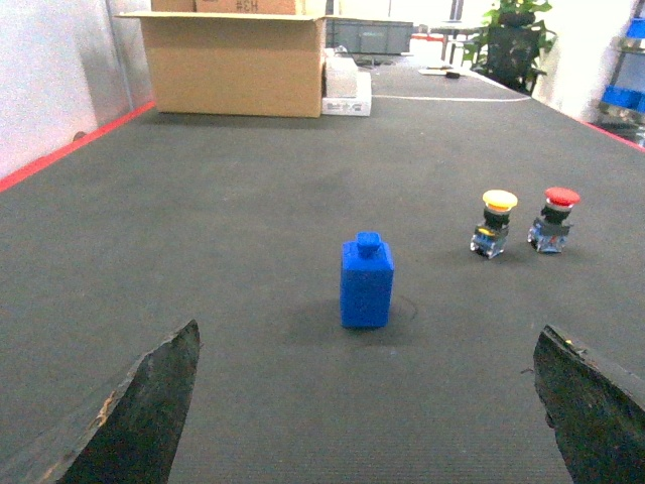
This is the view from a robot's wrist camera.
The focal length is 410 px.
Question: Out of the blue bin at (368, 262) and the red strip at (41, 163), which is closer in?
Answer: blue bin

